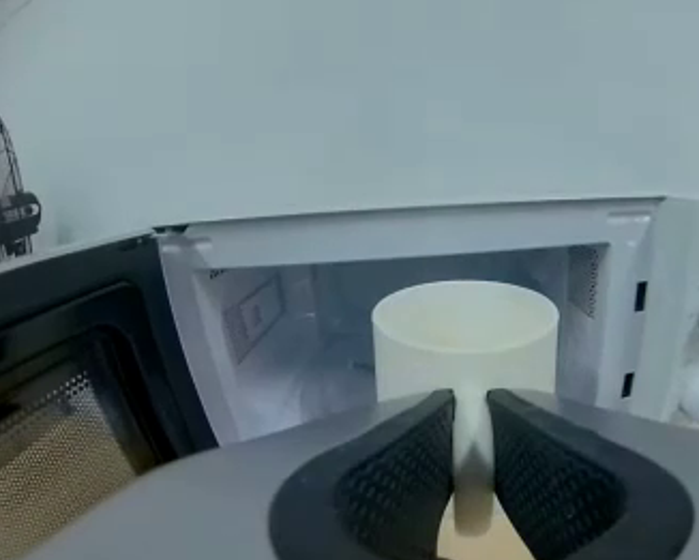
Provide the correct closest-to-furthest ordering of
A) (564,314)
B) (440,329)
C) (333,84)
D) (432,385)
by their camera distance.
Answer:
(432,385) < (440,329) < (333,84) < (564,314)

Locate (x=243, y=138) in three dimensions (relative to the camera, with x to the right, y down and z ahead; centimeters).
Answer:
(-6.4, -7.8, 18.2)

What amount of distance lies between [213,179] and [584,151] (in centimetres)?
22.5

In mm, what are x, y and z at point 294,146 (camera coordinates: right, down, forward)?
(-33, -73, 178)

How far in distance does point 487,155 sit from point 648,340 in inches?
7.28

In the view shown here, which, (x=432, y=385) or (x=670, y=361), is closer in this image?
(x=432, y=385)

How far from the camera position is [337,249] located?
0.194 meters

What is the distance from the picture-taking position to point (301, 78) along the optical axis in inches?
6.51

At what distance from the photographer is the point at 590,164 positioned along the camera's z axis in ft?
0.490

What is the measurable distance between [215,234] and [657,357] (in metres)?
0.313

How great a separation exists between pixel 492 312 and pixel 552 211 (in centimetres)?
8.4

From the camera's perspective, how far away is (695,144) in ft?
0.442

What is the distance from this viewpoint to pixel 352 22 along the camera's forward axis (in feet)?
0.492

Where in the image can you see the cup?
[462,342]

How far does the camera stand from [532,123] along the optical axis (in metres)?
0.149

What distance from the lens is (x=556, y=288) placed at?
0.841 feet

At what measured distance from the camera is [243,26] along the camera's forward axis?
16.1 centimetres

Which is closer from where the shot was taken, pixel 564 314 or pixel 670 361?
pixel 670 361
